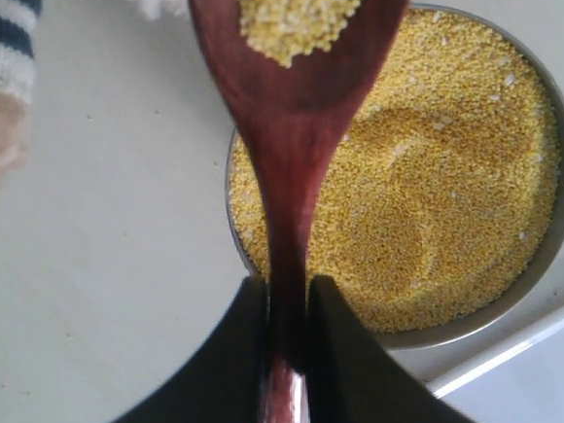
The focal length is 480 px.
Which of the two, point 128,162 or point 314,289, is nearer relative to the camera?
point 314,289

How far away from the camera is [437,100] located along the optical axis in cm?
21.5

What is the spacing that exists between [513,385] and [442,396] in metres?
0.046

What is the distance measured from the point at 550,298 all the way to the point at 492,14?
0.573 ft

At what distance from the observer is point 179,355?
0.303 meters

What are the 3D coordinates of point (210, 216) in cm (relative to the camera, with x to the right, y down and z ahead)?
(-4.1, 0.3, 27.8)

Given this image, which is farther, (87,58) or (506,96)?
(87,58)

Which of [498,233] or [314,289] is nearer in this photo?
[314,289]

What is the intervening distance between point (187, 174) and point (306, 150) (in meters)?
0.183

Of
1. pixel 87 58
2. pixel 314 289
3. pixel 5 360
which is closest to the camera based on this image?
pixel 314 289

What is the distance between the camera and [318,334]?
0.313 feet

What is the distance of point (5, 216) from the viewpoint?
0.898 ft

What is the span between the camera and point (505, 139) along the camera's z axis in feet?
0.692

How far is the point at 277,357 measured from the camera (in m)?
0.107

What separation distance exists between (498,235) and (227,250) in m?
0.147

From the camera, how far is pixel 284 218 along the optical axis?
0.331 feet

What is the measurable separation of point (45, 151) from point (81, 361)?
0.130 metres

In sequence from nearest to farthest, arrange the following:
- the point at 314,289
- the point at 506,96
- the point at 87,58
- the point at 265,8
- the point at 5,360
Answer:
the point at 265,8 → the point at 314,289 → the point at 506,96 → the point at 87,58 → the point at 5,360

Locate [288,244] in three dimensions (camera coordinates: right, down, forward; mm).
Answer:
(1, 7, 102)

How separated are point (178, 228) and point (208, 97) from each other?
0.253ft

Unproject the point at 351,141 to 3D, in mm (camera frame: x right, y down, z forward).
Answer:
(32, -32, 217)

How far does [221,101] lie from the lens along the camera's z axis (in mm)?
260

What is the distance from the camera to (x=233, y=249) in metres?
0.284
